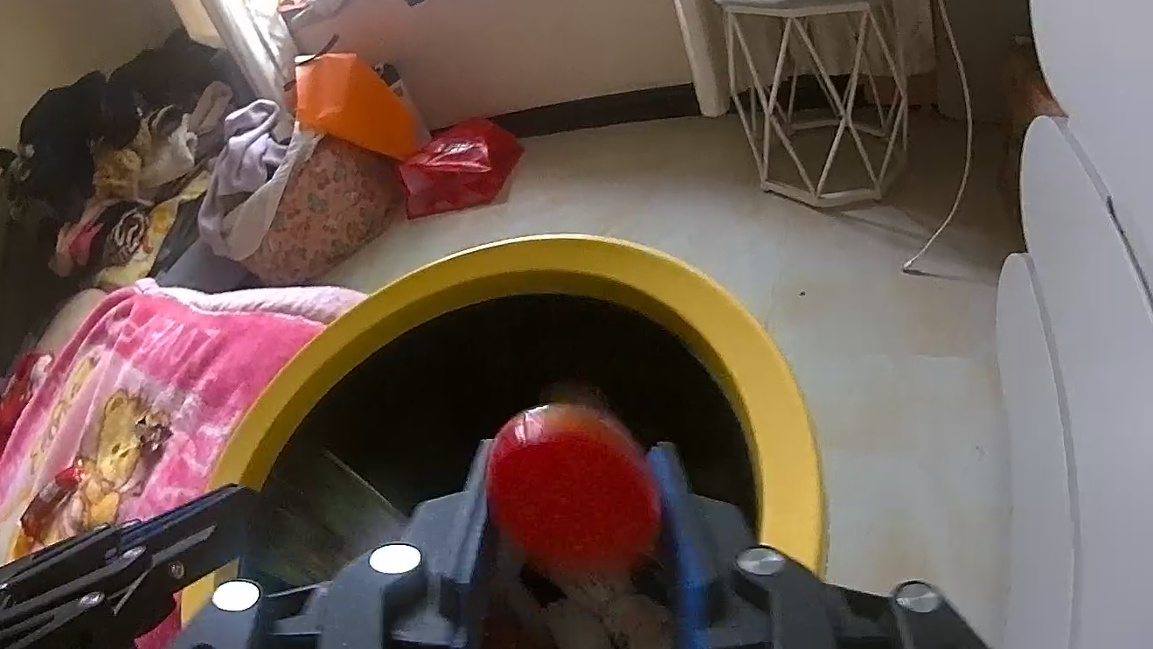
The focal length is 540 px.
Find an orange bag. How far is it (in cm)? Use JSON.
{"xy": [345, 101], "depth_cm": 132.5}
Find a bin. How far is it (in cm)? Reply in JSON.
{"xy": [413, 377], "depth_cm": 28.3}
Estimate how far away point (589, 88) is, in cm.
140.8
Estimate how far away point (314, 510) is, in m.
0.246
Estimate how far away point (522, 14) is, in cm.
127.0
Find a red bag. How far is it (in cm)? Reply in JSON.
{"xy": [467, 163], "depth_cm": 140.9}
